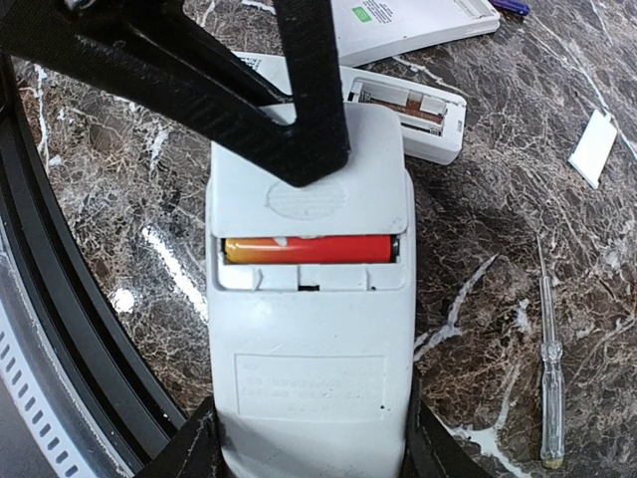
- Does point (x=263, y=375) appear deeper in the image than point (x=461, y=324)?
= no
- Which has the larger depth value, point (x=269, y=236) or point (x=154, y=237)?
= point (x=154, y=237)
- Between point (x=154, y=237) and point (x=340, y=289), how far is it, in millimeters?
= 136
